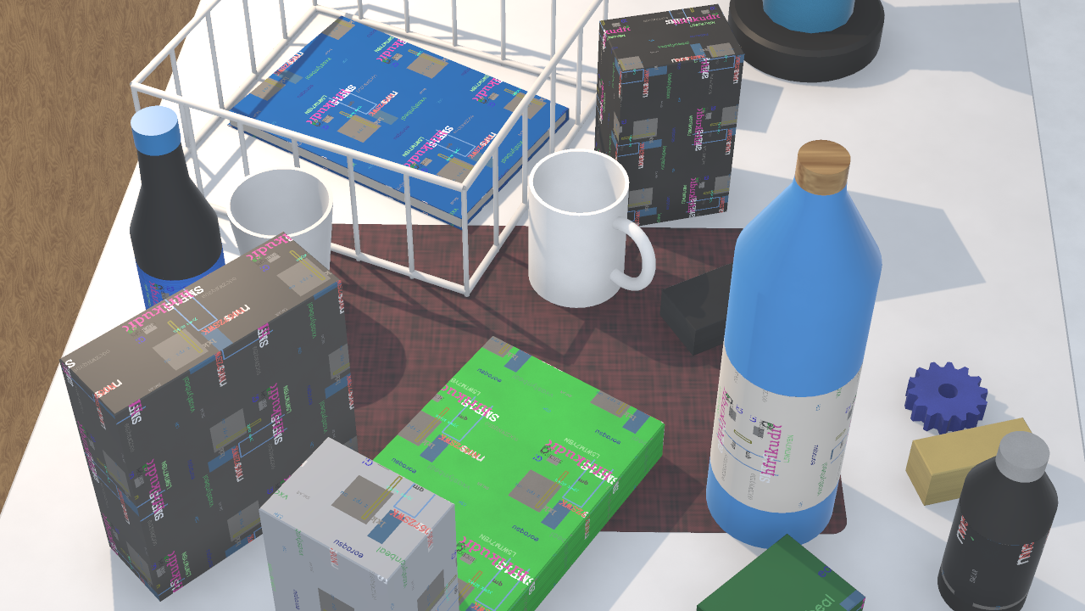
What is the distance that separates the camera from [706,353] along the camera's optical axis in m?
1.337

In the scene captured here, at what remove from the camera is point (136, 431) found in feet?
3.495

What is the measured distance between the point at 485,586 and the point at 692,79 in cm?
42.2

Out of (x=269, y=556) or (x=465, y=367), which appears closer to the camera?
(x=269, y=556)

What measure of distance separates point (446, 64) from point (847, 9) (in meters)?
0.350

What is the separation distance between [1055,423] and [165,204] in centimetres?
64.6

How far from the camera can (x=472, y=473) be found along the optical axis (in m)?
1.211

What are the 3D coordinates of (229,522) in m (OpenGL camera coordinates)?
(-0.206, -0.142, -1.182)

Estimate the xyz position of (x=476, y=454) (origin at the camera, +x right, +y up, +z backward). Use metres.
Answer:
(-0.045, -0.101, -1.222)

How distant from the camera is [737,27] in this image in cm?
156.9

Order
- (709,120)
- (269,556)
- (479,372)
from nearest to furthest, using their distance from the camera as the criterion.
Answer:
1. (269,556)
2. (479,372)
3. (709,120)

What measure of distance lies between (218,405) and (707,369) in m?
0.390

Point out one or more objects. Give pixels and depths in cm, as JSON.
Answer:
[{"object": "bottle", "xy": [792, 355], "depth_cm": 107.6}, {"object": "mug", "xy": [581, 242], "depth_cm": 132.0}]

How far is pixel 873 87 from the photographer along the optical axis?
5.113 ft

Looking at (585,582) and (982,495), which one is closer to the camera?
(982,495)

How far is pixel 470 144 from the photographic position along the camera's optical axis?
1480mm

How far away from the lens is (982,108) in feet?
5.054

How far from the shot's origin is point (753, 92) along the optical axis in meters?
1.553
